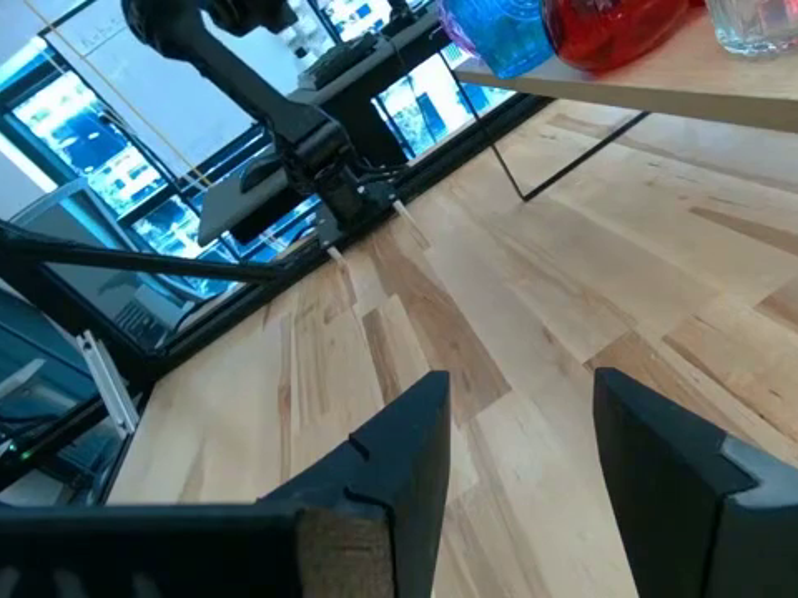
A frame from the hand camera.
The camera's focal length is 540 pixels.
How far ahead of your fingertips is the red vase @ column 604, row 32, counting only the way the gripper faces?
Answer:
0.170 m
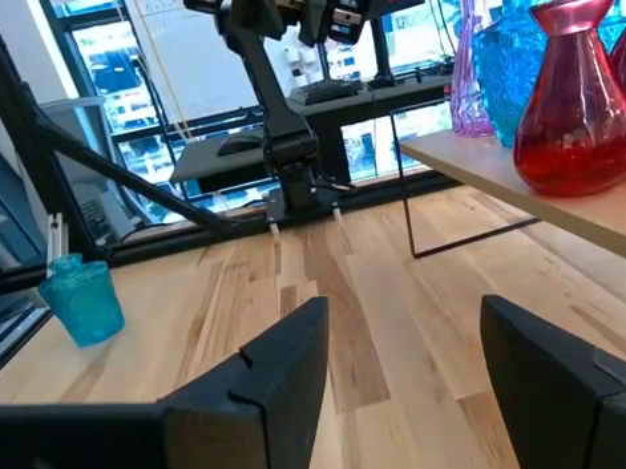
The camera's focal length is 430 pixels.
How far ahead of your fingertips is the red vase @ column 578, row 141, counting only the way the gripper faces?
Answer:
0.136 m
